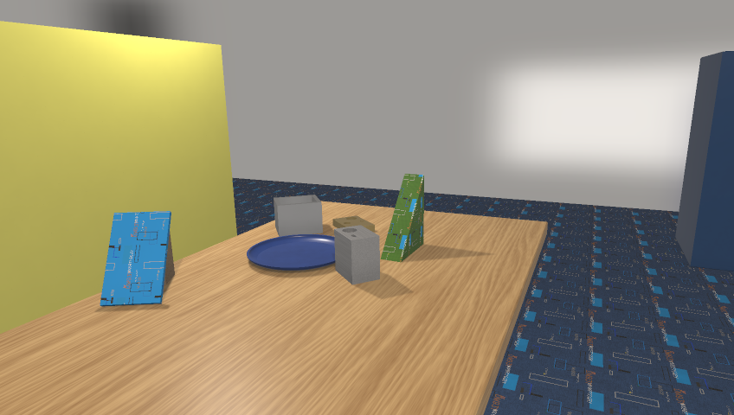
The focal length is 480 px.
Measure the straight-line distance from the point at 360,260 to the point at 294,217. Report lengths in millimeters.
297

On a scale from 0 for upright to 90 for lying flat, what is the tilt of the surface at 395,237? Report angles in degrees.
40

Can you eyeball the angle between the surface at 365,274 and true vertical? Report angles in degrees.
0

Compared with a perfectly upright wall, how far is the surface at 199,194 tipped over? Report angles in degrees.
0

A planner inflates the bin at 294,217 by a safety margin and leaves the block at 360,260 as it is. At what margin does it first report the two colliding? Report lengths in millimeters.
217

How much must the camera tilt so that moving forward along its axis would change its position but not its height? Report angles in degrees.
14

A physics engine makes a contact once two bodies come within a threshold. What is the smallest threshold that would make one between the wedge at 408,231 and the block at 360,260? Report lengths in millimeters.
45

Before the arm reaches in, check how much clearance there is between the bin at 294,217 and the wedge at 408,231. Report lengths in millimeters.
181

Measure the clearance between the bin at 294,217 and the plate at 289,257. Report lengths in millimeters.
39

